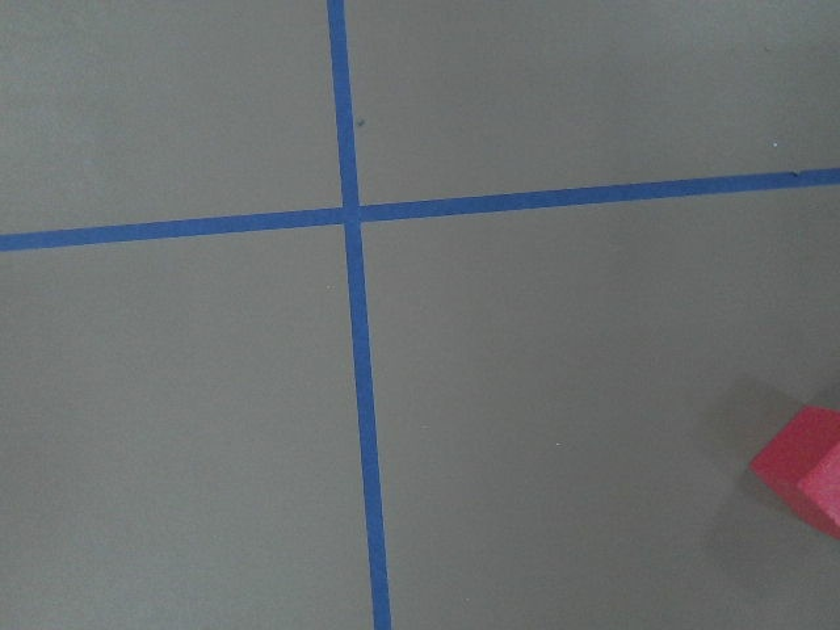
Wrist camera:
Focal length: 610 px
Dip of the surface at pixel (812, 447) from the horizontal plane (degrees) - 87 degrees
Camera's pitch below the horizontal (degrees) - 88 degrees
